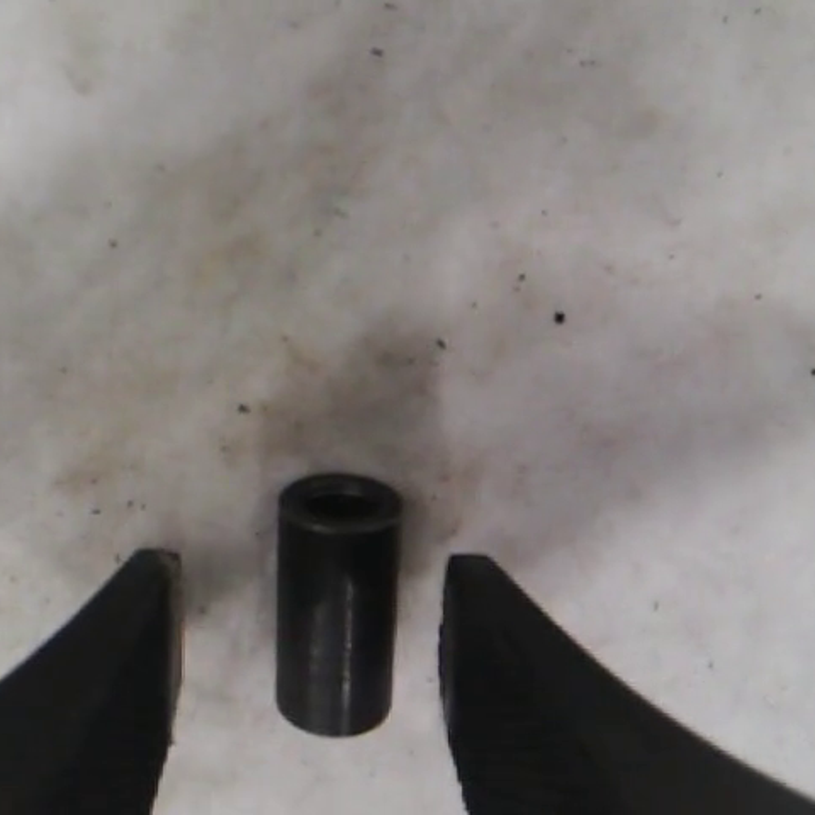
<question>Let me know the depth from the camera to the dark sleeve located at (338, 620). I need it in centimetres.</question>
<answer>Maybe 11.5 cm.</answer>
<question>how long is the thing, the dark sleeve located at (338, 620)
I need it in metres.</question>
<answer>0.038 m or so.</answer>
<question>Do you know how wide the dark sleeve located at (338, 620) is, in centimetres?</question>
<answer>Looks like 1.7 cm.</answer>
